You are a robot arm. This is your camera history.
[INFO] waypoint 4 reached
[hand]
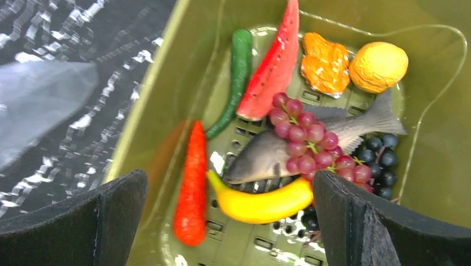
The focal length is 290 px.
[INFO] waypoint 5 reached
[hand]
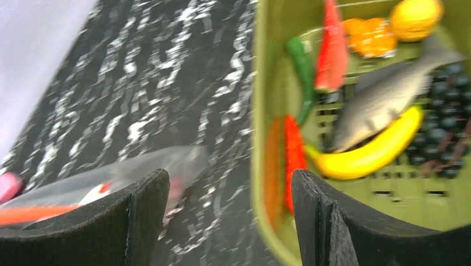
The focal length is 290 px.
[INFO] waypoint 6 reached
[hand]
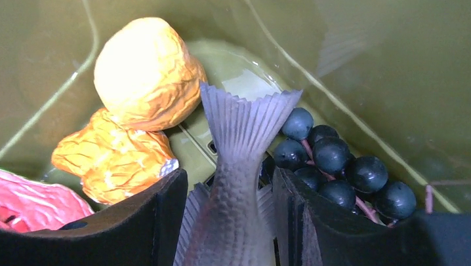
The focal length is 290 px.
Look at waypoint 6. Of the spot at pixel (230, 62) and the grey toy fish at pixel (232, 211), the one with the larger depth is the spot at pixel (230, 62).
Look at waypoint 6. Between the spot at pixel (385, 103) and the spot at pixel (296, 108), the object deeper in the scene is the spot at pixel (296, 108).
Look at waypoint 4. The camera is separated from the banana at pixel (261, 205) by 31.0 centimeters.
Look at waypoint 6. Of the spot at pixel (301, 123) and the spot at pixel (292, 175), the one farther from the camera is the spot at pixel (301, 123).
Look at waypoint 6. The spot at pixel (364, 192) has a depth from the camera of 13.8 centimeters.
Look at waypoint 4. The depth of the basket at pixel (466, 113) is 25.1 centimeters.
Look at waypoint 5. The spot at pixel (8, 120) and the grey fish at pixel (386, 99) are 70.8 centimeters apart.
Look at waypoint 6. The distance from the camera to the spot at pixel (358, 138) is 14.0 centimeters.
